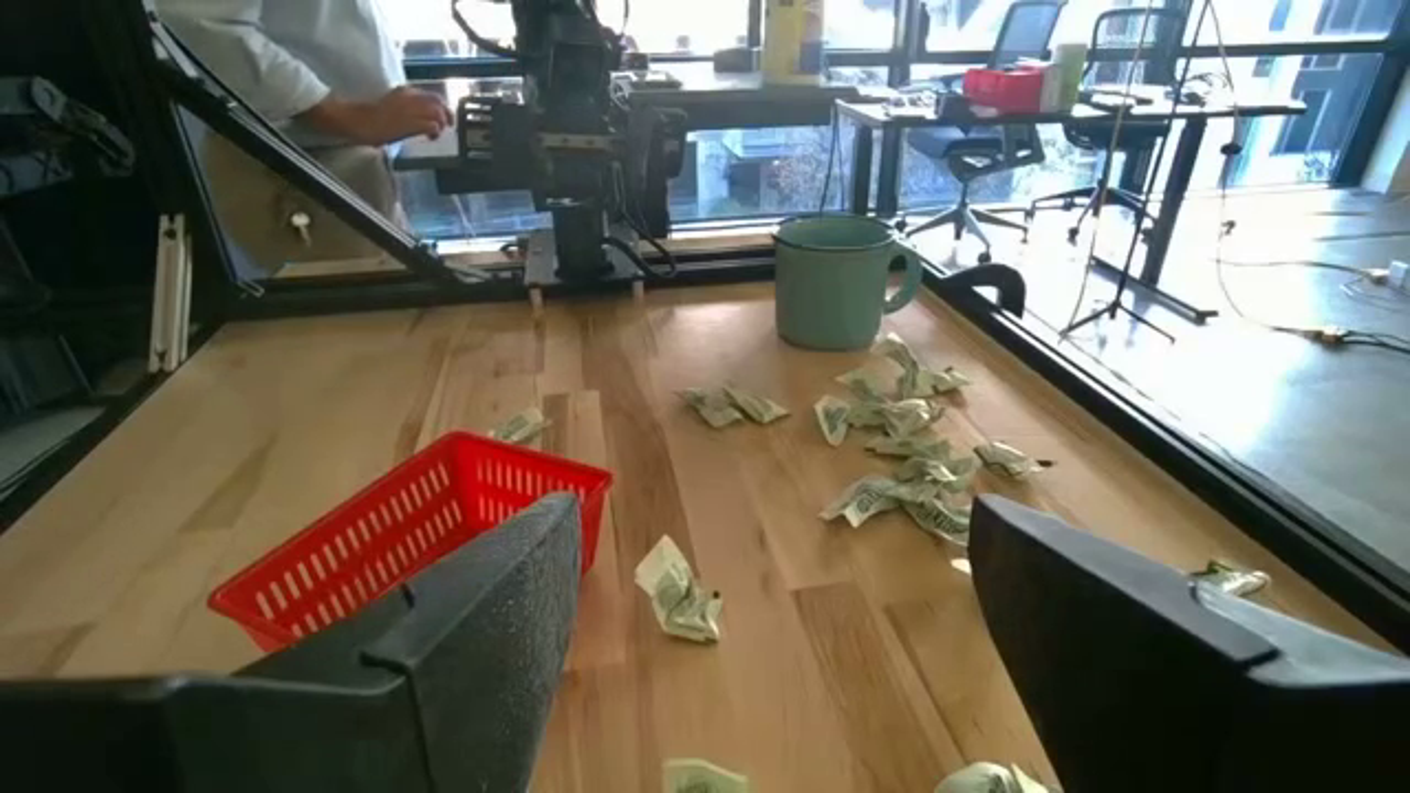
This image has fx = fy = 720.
Of the two objects, the teal cup and the stray sachet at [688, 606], the one that is longer in reality is the teal cup.
the on-screen vertical direction for getting the stray sachet to the basket at [472, 476] is up
the stray sachet is the destination; in depth from the camera, the teal cup goes closer
Which way the stray sachet moves to reach the basket at [472, 476], left or right in the image: left.
The basket at [472, 476] is the target; the vertical direction the teal cup needs to travel in the image is down.
